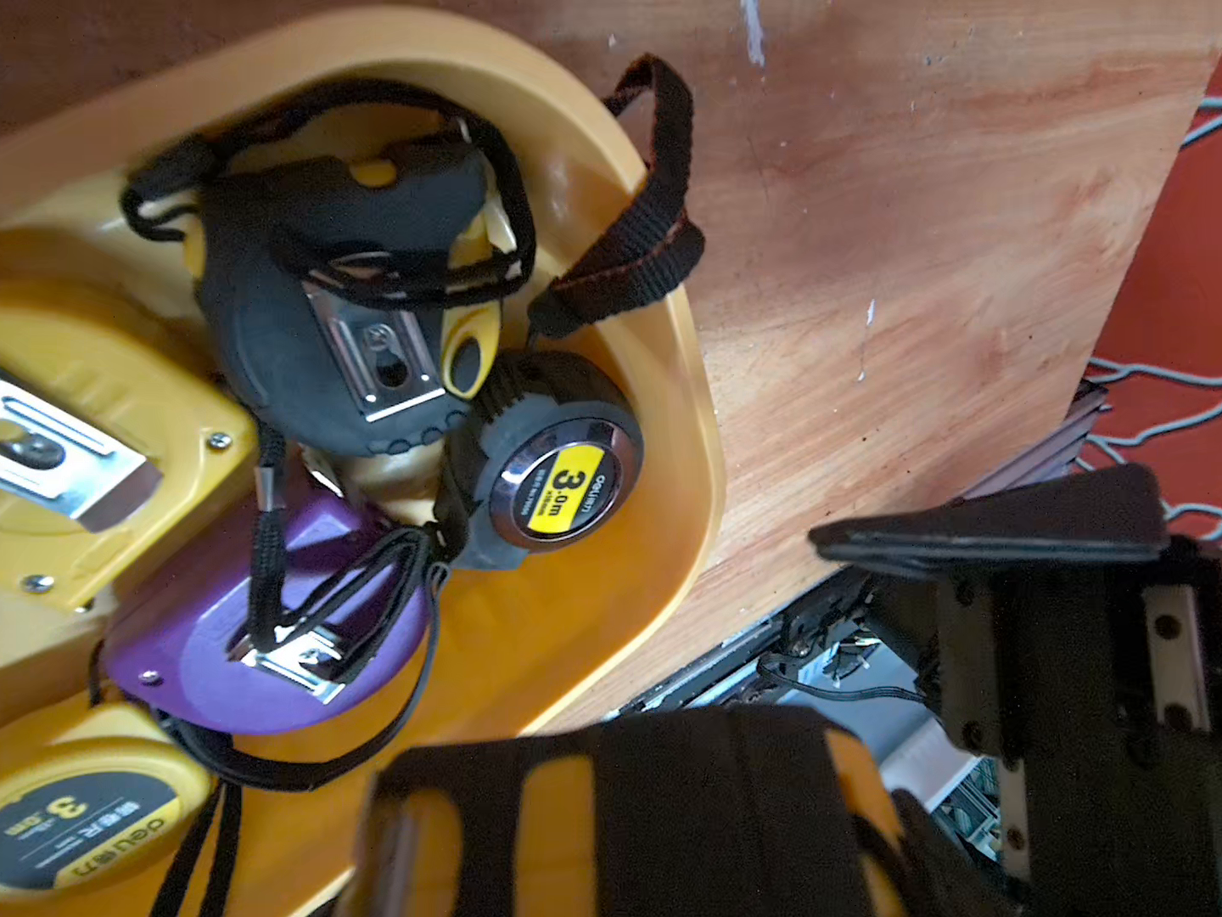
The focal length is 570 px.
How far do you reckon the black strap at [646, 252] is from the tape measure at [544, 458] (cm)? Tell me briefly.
The black strap at [646, 252] and the tape measure at [544, 458] are 6.4 cm apart.
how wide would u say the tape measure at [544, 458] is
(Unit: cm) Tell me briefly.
For the tape measure at [544, 458], the width is 6.0 cm.
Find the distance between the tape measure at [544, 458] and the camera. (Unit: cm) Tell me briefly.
The tape measure at [544, 458] lies at roughly 16.3 cm from the camera.
